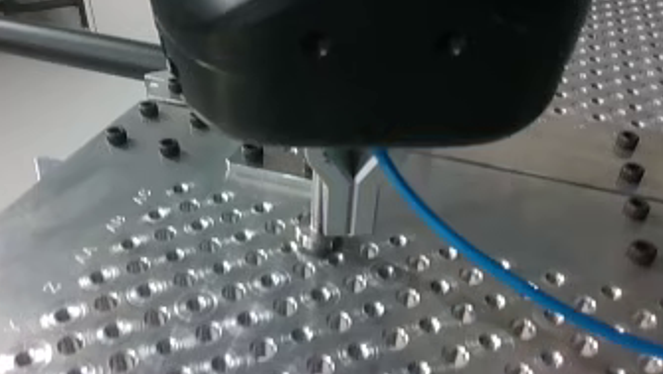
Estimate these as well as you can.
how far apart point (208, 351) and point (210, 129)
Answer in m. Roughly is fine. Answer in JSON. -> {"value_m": 0.14}
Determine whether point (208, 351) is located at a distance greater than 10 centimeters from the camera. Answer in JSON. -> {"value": true}
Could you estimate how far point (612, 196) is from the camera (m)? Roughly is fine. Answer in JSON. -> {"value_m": 0.28}
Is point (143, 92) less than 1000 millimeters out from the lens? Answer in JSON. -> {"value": false}
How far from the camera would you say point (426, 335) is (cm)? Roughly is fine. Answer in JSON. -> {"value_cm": 21}
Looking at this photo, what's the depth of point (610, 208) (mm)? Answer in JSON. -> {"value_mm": 274}
